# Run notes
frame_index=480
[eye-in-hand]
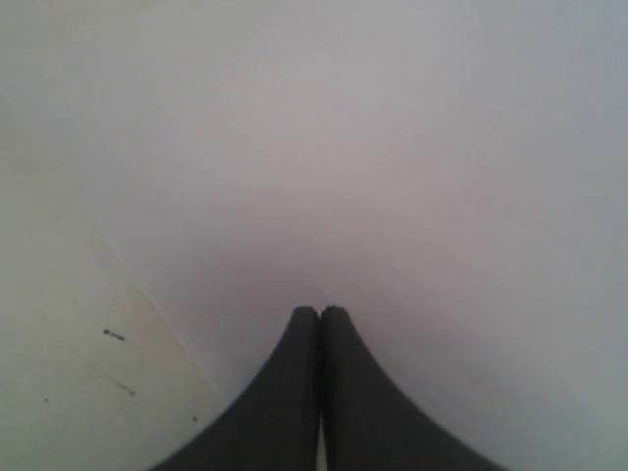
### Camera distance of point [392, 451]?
2.5 inches

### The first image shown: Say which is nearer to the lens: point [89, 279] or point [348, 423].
point [348, 423]

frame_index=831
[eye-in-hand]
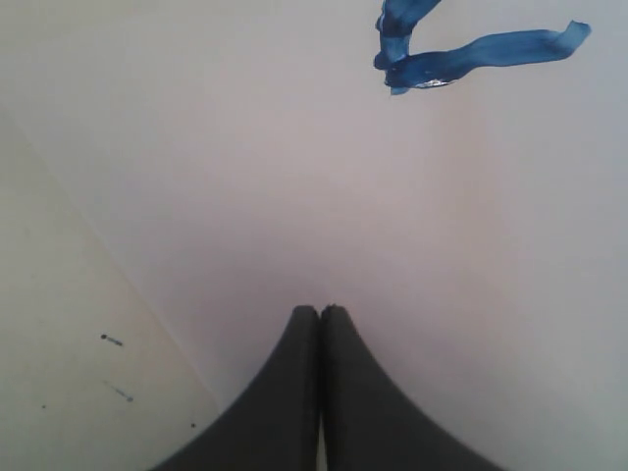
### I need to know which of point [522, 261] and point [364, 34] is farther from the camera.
point [364, 34]

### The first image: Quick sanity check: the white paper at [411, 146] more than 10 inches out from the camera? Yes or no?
no

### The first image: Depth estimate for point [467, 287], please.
5.8 inches

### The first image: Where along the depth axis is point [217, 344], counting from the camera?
5.1 inches

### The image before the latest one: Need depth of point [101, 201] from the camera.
5.7 inches

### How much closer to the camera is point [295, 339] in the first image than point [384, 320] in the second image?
1.6 inches

